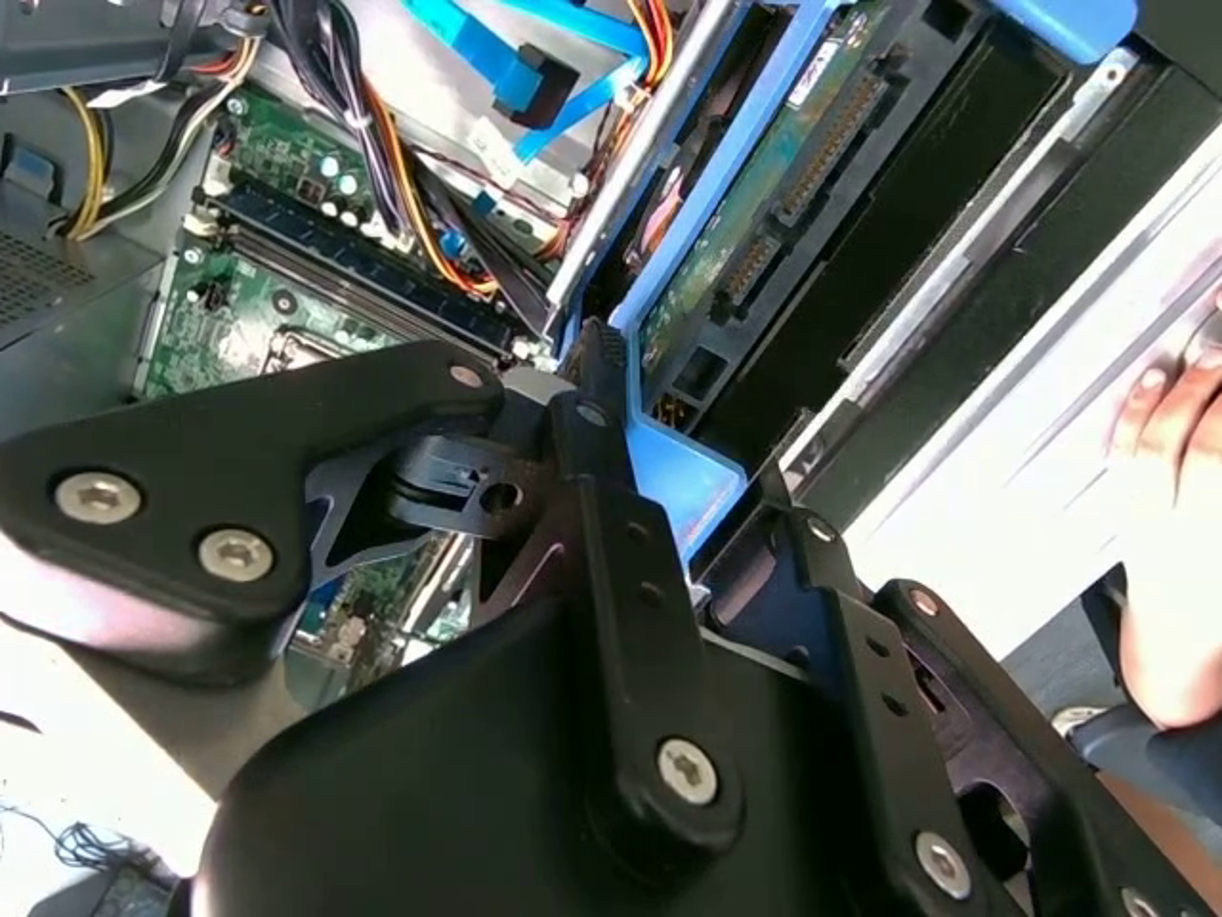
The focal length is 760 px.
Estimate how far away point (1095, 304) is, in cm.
35.9
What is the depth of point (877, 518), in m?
0.427
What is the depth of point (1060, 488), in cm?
41.2
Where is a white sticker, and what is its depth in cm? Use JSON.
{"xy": [489, 144], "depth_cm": 27.6}
